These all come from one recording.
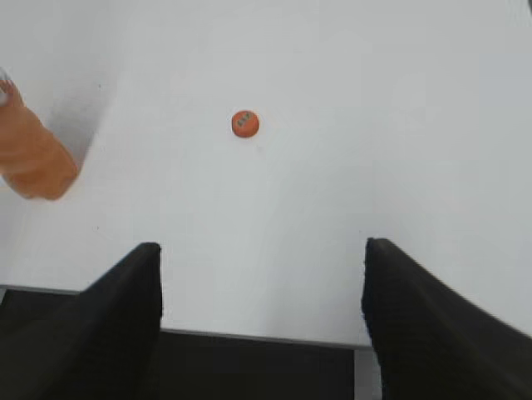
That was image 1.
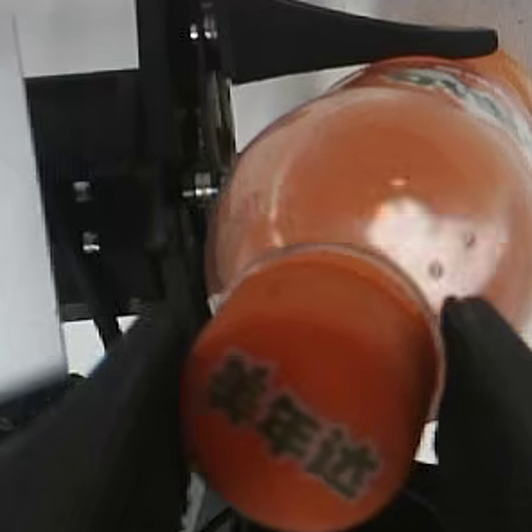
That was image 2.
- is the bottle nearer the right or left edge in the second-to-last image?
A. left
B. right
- A
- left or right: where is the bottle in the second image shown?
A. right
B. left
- A
